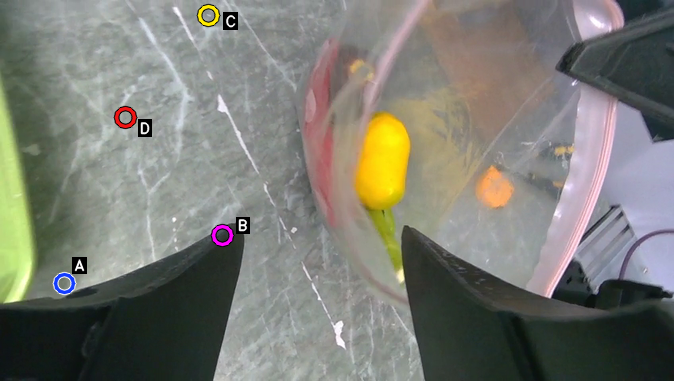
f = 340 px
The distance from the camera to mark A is 12.0 inches.
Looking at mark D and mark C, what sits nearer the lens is mark D.
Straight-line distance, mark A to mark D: 6.6 inches.
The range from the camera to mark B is 5.0 inches.
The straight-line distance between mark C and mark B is 14.5 inches.
